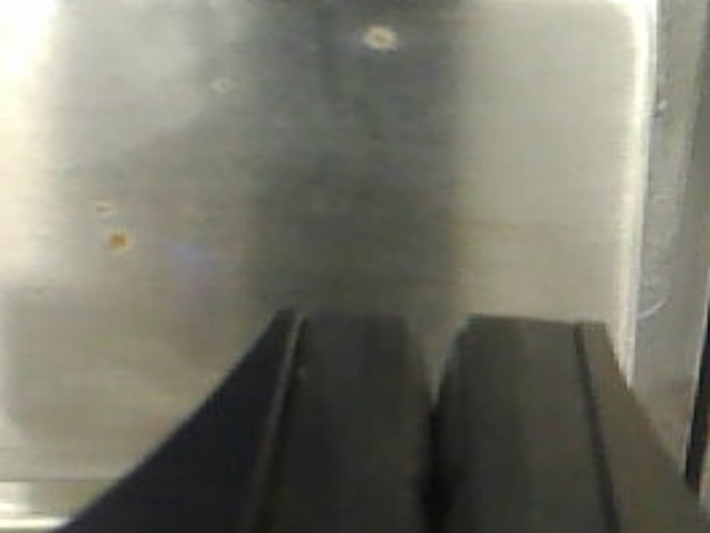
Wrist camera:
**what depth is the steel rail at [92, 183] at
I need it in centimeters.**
16.1 cm

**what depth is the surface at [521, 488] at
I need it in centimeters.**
8.8 cm

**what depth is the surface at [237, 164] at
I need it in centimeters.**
15.3 cm

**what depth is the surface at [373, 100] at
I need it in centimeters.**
14.8 cm

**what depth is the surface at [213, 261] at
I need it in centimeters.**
16.0 cm

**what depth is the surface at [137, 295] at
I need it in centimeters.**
16.8 cm

